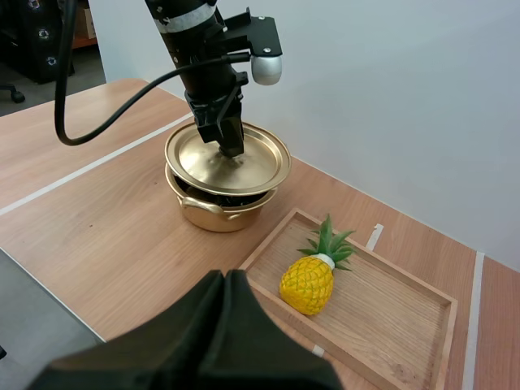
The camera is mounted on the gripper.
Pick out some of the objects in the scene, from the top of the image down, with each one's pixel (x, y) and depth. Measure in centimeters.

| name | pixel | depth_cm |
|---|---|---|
| gold metal pot | [209, 216] | 42.2 |
| yellow toy pineapple | [307, 285] | 35.1 |
| wooden tray | [387, 325] | 39.3 |

